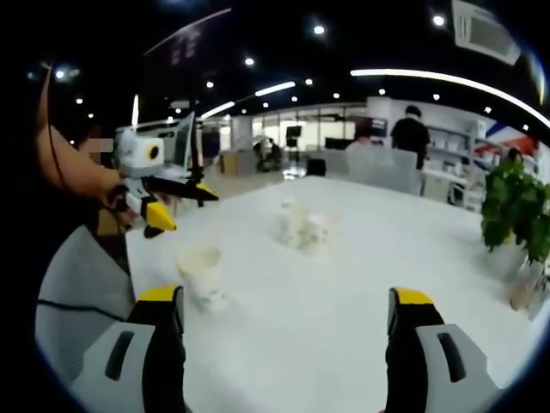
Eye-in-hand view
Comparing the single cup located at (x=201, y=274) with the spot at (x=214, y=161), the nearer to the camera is the single cup located at (x=201, y=274).
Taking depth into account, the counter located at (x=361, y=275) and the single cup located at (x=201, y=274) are 29.2 centimeters apart.
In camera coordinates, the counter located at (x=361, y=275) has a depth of 32.6 centimeters.
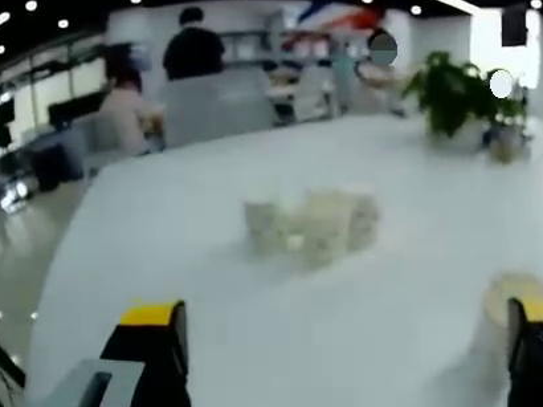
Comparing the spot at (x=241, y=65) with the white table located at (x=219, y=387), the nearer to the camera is the white table located at (x=219, y=387).
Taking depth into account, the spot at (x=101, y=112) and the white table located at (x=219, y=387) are 203.8 centimeters apart.
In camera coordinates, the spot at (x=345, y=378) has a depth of 21.2 centimeters.
